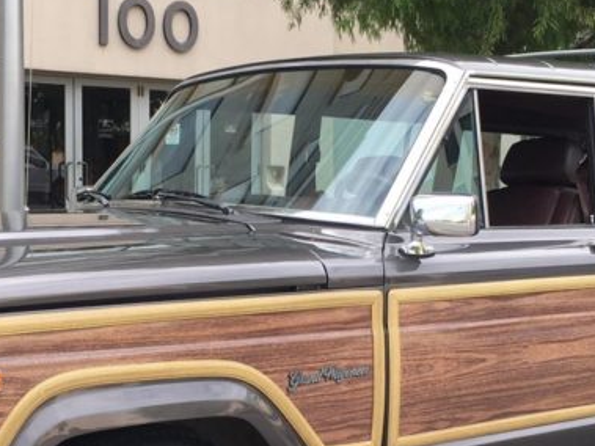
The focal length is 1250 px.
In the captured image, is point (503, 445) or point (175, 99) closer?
point (503, 445)

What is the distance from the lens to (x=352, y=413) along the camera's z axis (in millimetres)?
4005

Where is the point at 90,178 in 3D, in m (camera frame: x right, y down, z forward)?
(-2.80, -0.59, 16.99)

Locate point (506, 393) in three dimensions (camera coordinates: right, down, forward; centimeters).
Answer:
(75, 61, 447)

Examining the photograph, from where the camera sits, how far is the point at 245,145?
491 centimetres

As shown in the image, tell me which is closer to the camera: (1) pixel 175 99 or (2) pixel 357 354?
(2) pixel 357 354

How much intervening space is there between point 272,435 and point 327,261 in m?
0.60

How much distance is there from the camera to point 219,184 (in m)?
4.86

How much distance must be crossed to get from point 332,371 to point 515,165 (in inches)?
69.7

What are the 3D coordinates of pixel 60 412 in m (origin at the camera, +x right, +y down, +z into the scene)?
(-0.65, 0.52, 3.38)

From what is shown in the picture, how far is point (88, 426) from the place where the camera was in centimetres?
342

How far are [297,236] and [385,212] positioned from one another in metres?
0.31

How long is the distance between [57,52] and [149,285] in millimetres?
13017

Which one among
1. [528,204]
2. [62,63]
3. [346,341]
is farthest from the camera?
[62,63]

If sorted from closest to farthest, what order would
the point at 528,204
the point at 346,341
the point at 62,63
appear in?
the point at 346,341 < the point at 528,204 < the point at 62,63

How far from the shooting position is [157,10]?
55.3ft

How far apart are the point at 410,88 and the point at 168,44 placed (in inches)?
499

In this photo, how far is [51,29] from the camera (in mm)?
16018

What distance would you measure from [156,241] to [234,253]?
0.28 m

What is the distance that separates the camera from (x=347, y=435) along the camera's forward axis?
4.00 metres

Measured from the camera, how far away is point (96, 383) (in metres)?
3.46

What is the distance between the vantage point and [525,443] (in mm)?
4535

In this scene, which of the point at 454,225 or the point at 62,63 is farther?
the point at 62,63
